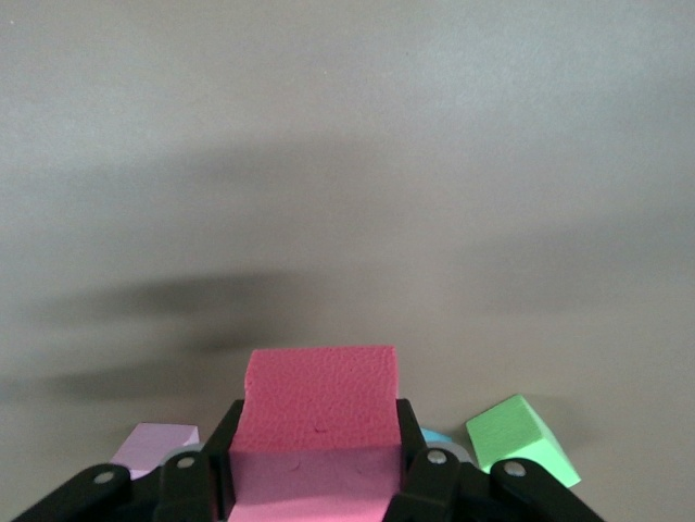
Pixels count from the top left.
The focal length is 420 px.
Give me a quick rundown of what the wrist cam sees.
A black gripper at the bottom of the frame is holding a pink foam-like block over a plain grey surface. A green block sits to the right, a pale purple one to the left, and a bit of something blue shows behind the right finger. The rest of the surface is empty apart from soft shadows.
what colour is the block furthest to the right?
It's light green.
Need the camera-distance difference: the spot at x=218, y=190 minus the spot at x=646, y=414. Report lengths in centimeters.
-5.4 cm.
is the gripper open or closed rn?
It's closed on a block, with the fingers held apart by it.
